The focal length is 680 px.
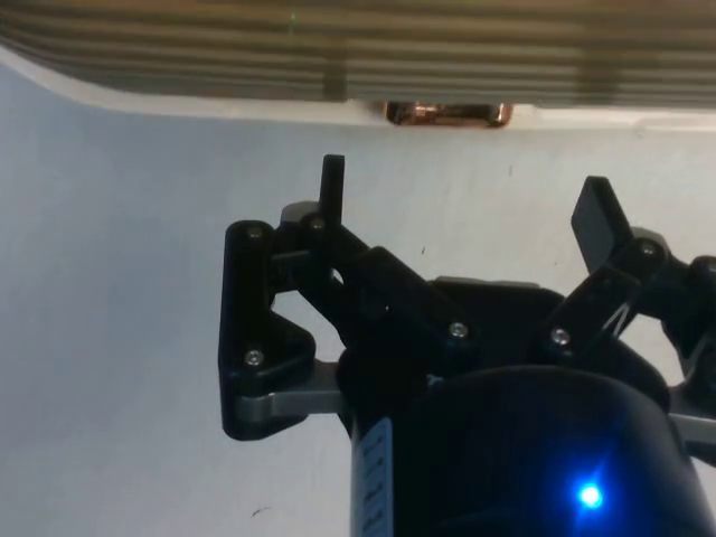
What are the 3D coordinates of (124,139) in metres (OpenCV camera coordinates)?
(-0.133, -0.080, 0.387)

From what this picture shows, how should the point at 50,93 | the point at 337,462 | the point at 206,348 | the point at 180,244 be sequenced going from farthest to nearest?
1. the point at 337,462
2. the point at 206,348
3. the point at 180,244
4. the point at 50,93

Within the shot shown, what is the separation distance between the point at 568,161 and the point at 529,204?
3.3 cm

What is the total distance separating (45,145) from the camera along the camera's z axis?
1.273 feet

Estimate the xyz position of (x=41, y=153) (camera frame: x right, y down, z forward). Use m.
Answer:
(-0.181, -0.072, 0.390)

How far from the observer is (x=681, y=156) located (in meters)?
0.403

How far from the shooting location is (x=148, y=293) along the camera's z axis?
17.10 inches

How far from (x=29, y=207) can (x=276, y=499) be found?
274 mm

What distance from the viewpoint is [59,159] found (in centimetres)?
39.2

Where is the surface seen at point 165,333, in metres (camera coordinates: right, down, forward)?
(-0.128, 0.035, 0.449)

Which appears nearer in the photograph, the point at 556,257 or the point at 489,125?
the point at 489,125

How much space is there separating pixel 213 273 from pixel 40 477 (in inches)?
8.60

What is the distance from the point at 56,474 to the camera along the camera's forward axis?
1.650 feet

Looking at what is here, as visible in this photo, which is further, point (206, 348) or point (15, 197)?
point (206, 348)

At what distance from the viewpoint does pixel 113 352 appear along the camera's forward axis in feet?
1.491

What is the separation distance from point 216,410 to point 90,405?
0.086 m

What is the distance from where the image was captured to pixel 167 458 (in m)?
0.499

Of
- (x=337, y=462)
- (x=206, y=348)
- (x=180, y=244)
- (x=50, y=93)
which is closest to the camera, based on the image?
(x=50, y=93)

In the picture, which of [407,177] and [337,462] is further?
[337,462]

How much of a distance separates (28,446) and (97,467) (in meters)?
0.050

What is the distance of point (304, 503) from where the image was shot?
1.722 ft

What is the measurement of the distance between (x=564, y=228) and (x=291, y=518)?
0.302 metres

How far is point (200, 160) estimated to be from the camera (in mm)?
394
